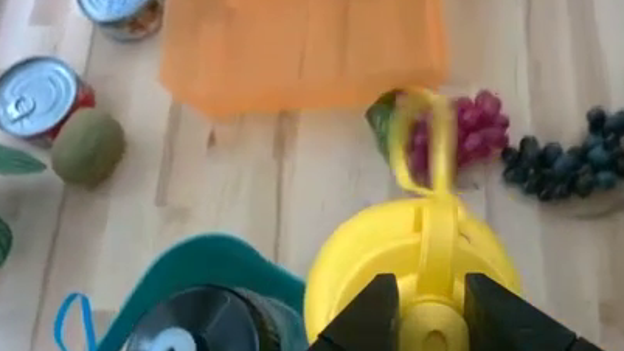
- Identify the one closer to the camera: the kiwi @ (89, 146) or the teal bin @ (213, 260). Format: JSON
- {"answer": "teal bin"}
